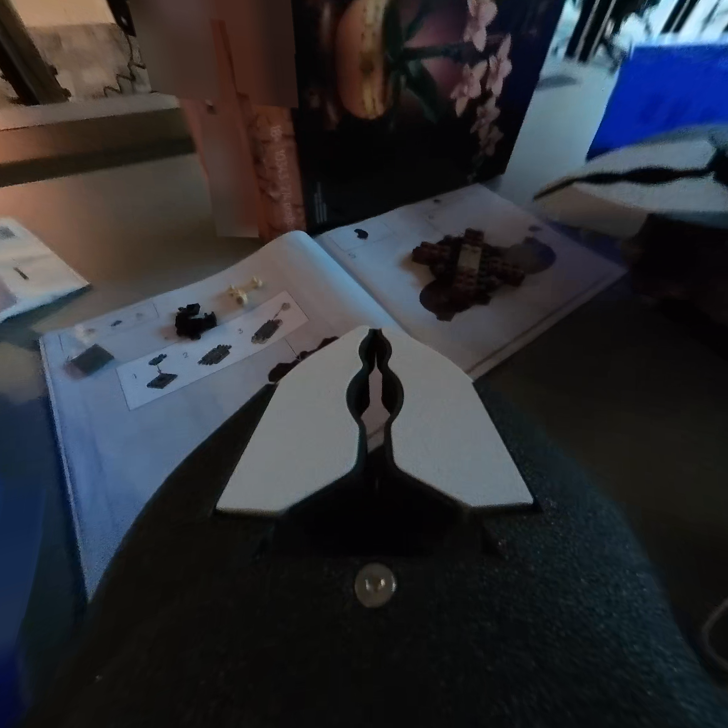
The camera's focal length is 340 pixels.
**Distance from camera: which is greater, the open instruction booklet at pixel (149, 428) or the surface at (540, 240)?**
surface at (540, 240)

**What's the z-distance of the surface at (715, 218) from the camera, in centimetres? A rough figure will do.**
15

**What's the length of the vector from the surface at (256, 404) to the open instruction booklet at pixel (149, 428), in centimetres? A rough figure will do.**
13

